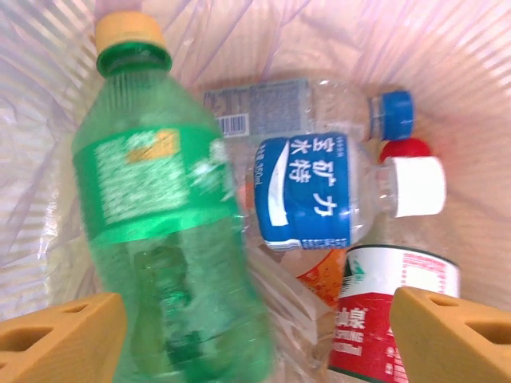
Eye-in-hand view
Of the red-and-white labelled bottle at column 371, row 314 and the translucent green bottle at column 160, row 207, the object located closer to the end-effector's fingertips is the translucent green bottle.
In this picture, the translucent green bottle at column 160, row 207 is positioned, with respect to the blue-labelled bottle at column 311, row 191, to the left.
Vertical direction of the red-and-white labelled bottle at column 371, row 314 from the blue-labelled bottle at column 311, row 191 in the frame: down
